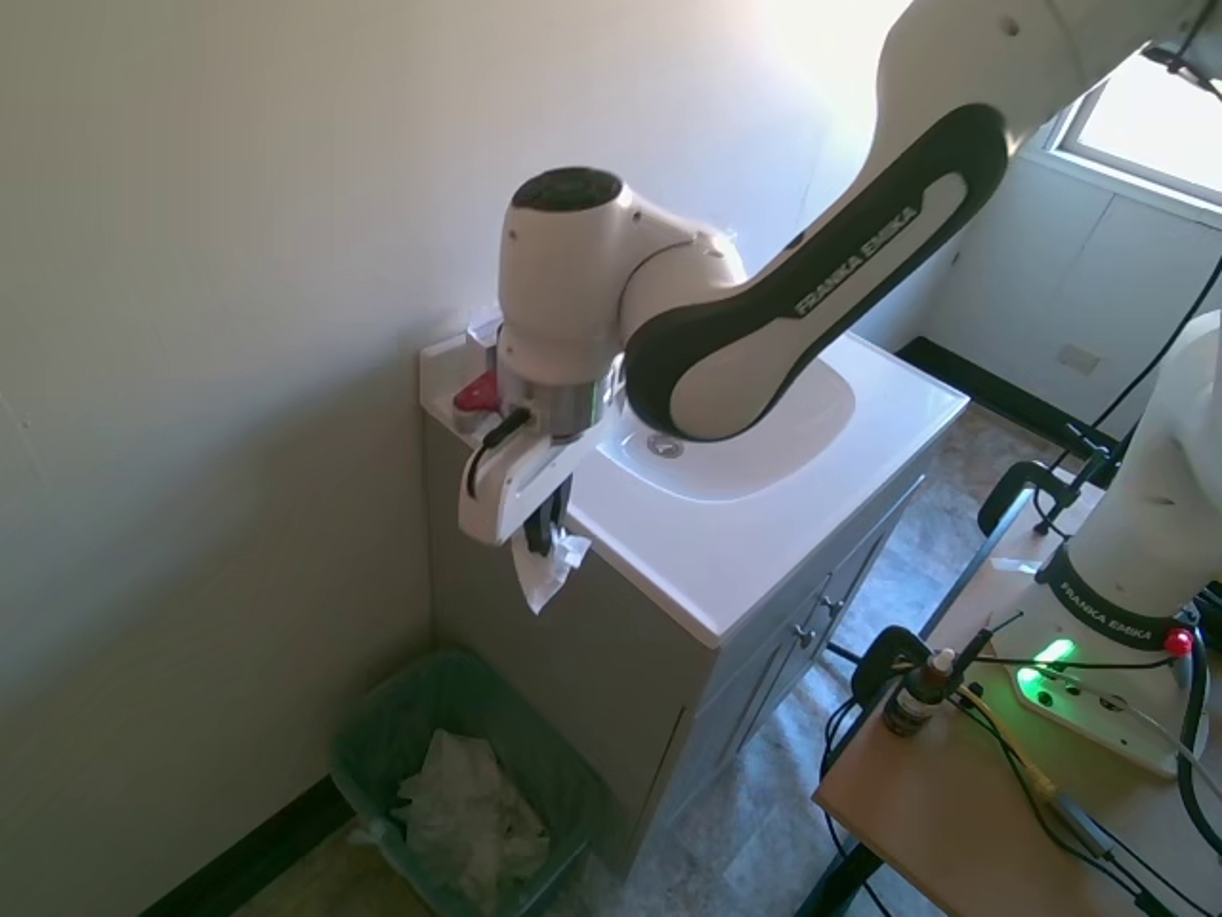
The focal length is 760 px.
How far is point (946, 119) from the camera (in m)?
0.40
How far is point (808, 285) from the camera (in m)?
0.43
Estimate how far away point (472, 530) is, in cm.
57.7
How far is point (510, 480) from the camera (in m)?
0.55
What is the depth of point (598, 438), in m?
0.67
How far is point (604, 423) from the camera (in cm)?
67.0
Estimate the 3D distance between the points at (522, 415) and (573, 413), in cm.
3.8
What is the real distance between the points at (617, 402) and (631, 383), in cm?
20.7
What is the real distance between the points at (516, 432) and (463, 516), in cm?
7.7
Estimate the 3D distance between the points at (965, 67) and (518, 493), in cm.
39.1
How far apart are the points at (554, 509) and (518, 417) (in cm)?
13.9
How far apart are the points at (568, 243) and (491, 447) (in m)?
0.15
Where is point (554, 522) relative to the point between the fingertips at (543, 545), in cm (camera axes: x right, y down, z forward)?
1.3, -2.4, -2.7
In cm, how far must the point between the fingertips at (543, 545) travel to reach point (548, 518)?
5.3
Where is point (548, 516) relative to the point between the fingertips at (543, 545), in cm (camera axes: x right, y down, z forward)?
0.9, -3.1, -4.6
